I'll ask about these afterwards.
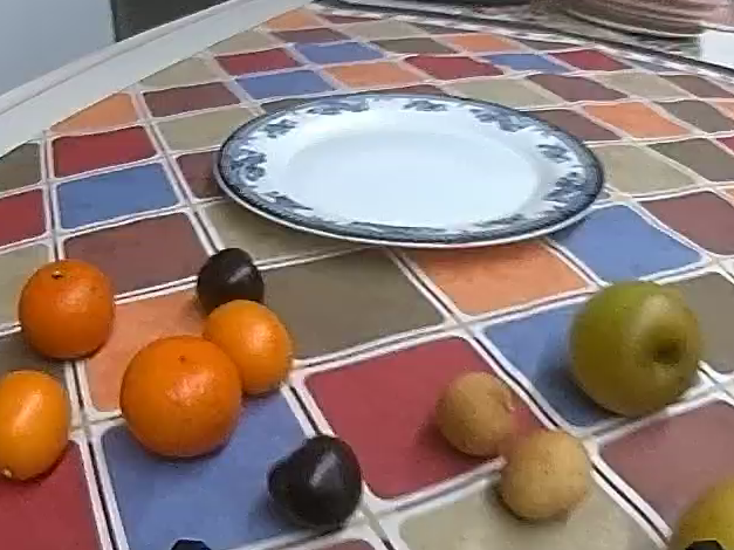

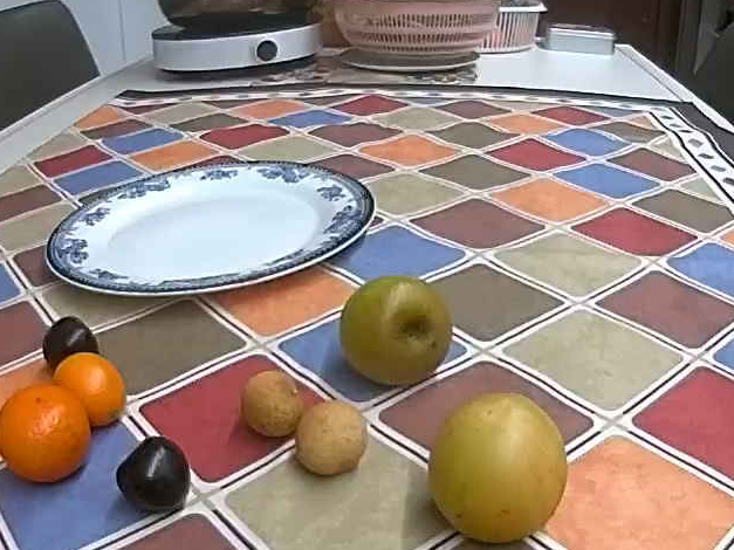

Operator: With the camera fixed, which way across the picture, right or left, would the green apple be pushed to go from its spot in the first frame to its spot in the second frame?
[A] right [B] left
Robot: [B]
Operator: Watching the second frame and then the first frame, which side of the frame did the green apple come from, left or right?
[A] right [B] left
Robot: [B]
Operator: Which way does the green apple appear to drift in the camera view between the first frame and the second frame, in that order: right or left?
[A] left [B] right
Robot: [A]
